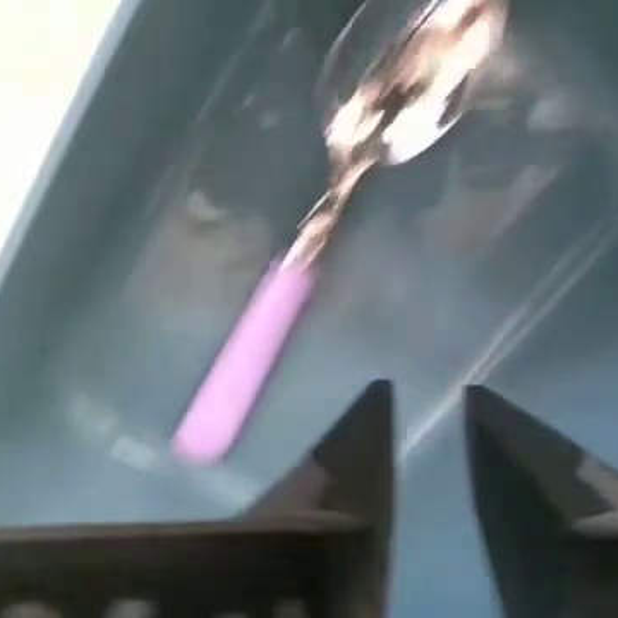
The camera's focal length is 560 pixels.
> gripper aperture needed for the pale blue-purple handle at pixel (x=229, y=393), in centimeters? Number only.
1.6
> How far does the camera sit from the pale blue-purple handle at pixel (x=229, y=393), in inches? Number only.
7.1
